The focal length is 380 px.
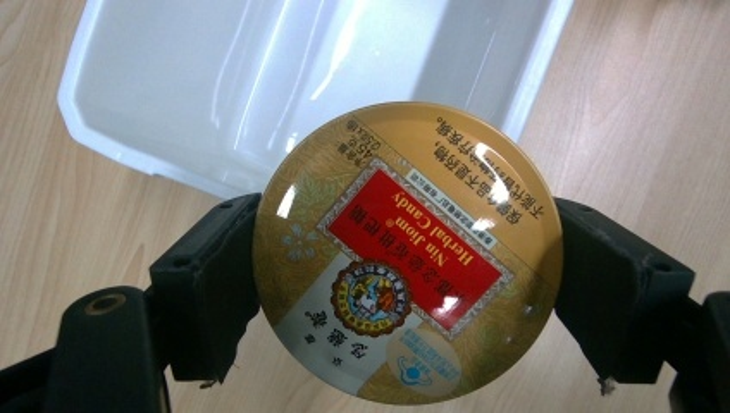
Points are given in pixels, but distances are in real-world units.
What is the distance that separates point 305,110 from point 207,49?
7.3 centimetres

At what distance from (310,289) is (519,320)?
0.05 m

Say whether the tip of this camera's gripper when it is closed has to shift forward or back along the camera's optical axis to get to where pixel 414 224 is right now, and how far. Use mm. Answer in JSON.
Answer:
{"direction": "back", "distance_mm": 33}

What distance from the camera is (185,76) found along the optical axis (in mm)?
220

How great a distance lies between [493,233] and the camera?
0.264ft

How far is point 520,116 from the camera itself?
131 mm

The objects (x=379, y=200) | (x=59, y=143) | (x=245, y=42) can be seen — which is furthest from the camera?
(x=59, y=143)

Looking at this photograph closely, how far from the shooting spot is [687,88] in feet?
0.79

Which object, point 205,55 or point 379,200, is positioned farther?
point 205,55

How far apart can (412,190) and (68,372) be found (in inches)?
2.52

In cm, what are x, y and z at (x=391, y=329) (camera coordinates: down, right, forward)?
(2.8, 0.6, 8.4)

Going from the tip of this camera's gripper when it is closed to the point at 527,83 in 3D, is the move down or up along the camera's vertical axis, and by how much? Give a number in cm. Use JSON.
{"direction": "up", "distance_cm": 5.1}

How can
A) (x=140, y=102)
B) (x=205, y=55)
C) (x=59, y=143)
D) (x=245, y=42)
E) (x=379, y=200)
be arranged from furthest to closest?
(x=59, y=143) > (x=245, y=42) > (x=205, y=55) > (x=140, y=102) > (x=379, y=200)

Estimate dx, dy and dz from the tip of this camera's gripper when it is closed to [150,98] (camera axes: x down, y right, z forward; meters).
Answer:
(-0.064, -0.122, 0.081)

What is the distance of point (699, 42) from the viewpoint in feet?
0.79

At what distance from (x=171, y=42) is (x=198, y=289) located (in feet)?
0.61

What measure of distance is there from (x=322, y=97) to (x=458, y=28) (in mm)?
105

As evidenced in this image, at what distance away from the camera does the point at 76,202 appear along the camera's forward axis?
293 millimetres

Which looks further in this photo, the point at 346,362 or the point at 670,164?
the point at 670,164

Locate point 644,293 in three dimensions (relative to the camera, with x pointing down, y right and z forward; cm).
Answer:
(1.5, 4.9, 6.4)

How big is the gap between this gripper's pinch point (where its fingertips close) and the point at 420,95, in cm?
17.1

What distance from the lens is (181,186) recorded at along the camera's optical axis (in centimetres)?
28.1

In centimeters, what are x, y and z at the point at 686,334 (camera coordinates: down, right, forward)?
(2.2, 5.5, 6.3)

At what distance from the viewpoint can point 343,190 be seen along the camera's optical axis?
0.264 feet

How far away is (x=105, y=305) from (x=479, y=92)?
247 mm

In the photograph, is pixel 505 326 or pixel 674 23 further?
pixel 674 23

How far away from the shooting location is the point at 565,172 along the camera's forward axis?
0.25 meters
